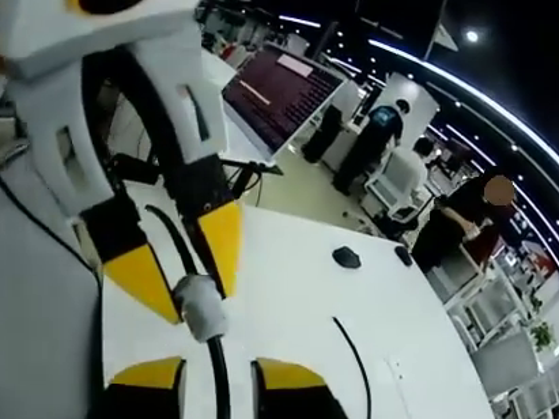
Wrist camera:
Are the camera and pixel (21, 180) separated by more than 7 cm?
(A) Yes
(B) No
(A) Yes
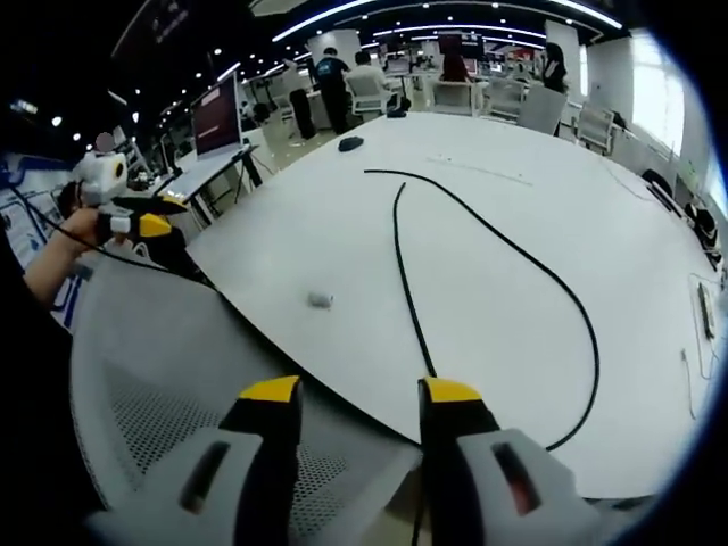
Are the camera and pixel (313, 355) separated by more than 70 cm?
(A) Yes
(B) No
(B) No
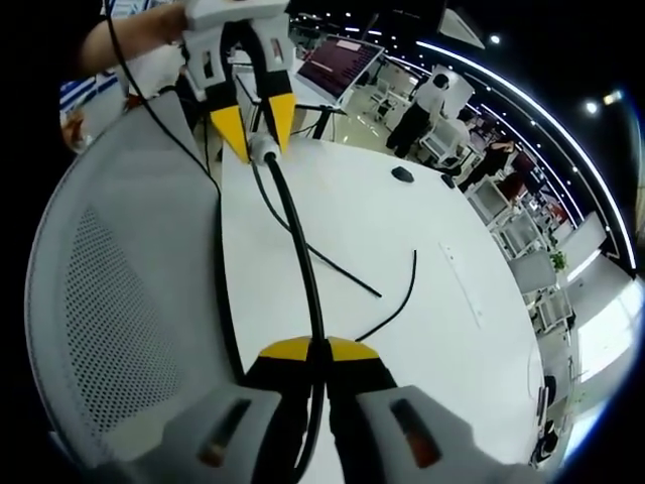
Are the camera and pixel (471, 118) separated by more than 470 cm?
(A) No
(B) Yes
(A) No
